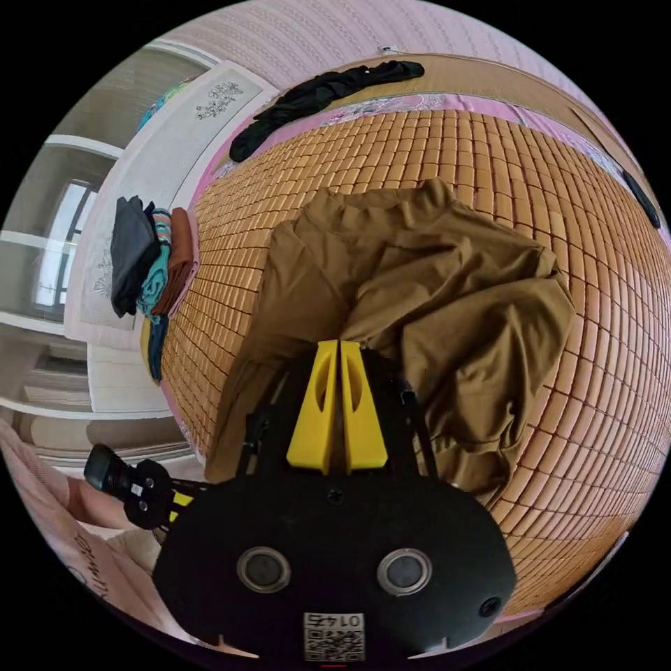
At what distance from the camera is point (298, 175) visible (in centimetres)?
31.2

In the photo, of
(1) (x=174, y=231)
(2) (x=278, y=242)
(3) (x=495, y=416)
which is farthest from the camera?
(1) (x=174, y=231)

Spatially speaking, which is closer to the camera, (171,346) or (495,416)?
(495,416)

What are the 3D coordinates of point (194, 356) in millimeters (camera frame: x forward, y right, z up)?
(422, -348, -34)

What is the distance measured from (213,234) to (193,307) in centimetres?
22.1

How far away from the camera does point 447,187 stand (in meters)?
0.17

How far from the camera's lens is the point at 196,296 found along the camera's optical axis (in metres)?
0.46

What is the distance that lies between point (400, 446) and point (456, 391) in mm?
122

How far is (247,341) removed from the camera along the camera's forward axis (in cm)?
30.1

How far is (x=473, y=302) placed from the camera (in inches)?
6.14

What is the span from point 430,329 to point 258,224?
377 mm

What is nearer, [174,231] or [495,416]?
[495,416]

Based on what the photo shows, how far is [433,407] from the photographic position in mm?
168

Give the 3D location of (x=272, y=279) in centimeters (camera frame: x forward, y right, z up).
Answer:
(28.6, -9.3, 9.6)

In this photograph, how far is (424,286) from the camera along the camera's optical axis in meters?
0.17

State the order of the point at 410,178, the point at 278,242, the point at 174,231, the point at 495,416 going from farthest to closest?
the point at 174,231 → the point at 278,242 → the point at 410,178 → the point at 495,416

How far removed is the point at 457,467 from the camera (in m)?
0.15

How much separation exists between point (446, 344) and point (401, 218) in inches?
6.23

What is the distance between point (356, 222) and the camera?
23.3cm

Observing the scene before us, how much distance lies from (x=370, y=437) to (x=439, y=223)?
23.2 centimetres

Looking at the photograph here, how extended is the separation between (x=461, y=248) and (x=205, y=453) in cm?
62.3

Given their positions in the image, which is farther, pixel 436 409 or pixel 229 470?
pixel 229 470

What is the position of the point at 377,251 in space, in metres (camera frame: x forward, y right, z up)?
(0.217, 0.053, 0.108)
